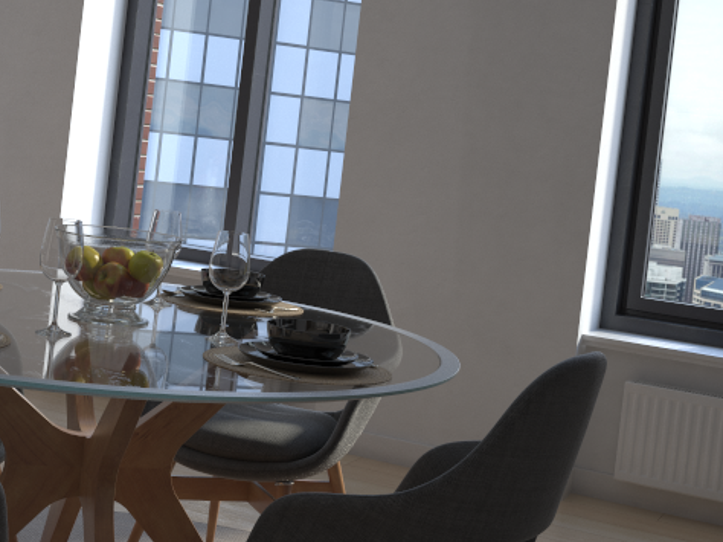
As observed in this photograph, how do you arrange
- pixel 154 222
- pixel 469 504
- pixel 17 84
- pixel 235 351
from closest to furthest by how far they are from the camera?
1. pixel 469 504
2. pixel 235 351
3. pixel 154 222
4. pixel 17 84

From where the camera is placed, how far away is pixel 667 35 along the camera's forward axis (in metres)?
5.21

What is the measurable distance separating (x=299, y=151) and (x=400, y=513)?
3.85 metres

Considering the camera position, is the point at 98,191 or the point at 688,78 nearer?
the point at 688,78

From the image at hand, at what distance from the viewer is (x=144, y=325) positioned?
2.82 meters

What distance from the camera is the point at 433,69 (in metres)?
5.14

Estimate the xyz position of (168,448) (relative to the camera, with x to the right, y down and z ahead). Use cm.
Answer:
(-42, 38, 293)

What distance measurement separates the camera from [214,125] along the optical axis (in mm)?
6046

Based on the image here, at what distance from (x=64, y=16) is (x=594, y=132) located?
2.38 metres

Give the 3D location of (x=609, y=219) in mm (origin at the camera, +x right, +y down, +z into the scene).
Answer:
(945, -201, 5212)

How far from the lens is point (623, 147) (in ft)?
17.1

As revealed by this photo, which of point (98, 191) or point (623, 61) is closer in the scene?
point (623, 61)

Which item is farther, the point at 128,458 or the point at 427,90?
the point at 427,90

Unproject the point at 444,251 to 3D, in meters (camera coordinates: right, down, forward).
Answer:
(0.31, -0.08, 5.16)

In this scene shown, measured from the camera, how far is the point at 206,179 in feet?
19.9

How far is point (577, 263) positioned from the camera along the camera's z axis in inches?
195

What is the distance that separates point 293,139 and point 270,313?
2.75m

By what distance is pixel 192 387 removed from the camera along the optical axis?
7.34ft

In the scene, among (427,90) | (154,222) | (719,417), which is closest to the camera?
(154,222)

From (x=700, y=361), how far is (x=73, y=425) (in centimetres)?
265

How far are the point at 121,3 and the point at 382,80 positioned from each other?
1.48 m

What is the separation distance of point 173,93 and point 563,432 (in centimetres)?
416

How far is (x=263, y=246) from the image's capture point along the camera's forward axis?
598 centimetres
